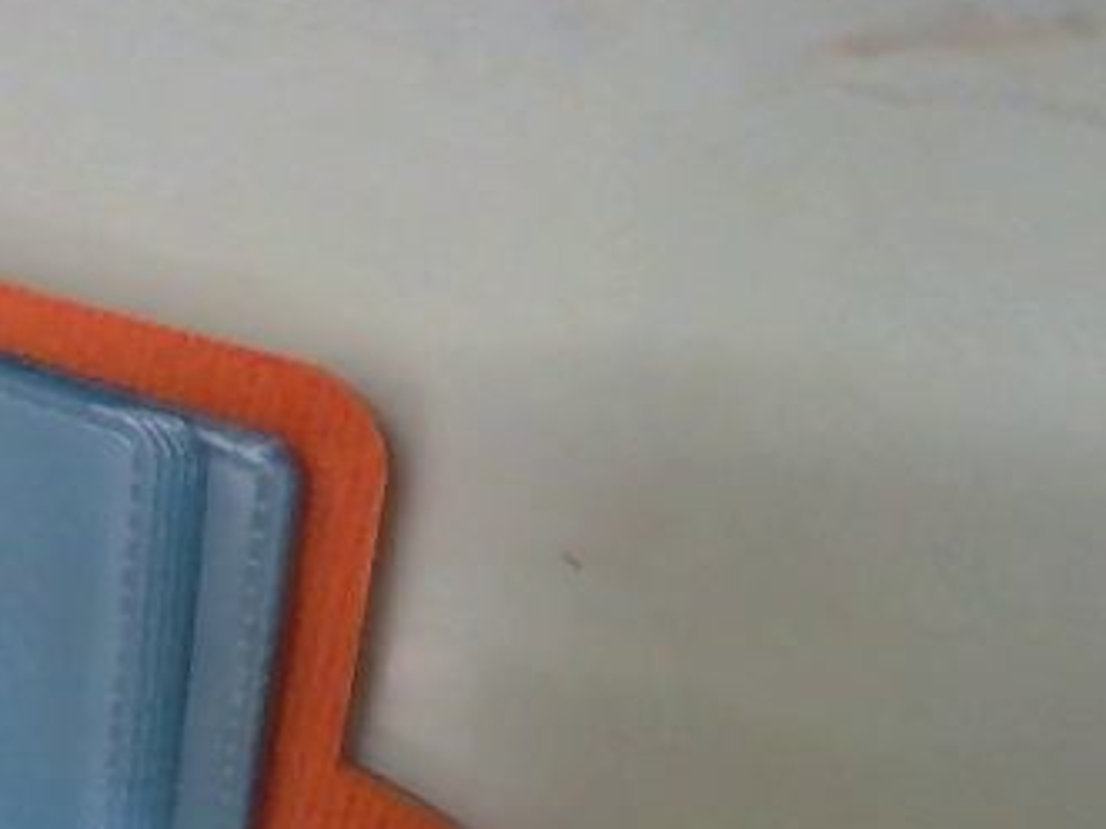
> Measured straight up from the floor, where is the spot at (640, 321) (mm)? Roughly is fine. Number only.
0
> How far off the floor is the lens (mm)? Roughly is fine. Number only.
83
